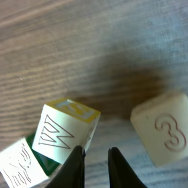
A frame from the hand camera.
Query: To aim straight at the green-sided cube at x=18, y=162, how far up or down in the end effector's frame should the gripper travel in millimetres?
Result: Down by 16 mm
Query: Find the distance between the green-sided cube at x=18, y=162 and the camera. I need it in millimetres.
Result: 111 mm
